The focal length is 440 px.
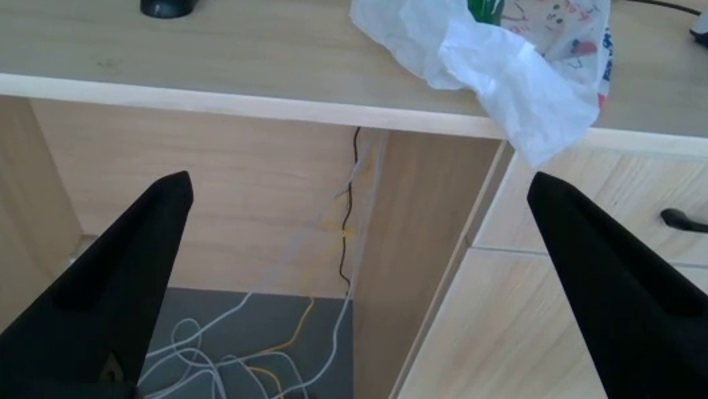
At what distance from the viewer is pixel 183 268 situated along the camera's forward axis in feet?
3.80

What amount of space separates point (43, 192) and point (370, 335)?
2.456ft

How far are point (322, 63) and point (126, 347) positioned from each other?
0.33 m

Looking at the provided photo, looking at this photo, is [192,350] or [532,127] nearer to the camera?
[532,127]

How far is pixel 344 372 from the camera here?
1109mm

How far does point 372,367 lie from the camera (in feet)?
2.85

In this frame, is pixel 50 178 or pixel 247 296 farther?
pixel 247 296

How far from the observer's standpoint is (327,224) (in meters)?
1.05

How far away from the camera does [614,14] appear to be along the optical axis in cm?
58.2

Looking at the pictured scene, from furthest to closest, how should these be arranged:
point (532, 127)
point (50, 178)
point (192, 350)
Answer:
point (192, 350)
point (50, 178)
point (532, 127)

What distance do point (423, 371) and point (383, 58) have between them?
434mm

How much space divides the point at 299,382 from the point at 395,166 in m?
0.63

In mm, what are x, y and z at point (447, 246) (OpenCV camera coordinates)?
(103, 52, 495)

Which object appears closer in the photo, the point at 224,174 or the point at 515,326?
the point at 515,326

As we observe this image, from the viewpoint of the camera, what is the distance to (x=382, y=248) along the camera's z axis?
0.85 meters

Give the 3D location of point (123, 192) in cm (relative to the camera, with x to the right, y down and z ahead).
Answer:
(-52.6, -1.5, 97.1)

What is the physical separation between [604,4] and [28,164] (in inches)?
38.09

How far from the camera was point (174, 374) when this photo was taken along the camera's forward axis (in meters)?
1.06

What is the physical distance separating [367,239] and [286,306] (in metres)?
0.35

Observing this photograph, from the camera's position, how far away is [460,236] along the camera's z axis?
0.46 meters

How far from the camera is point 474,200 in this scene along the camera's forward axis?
42.9 cm

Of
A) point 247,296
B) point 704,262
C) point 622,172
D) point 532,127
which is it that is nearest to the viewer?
point 532,127

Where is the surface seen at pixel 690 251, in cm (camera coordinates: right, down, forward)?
(34.1, 5.3, 46.1)
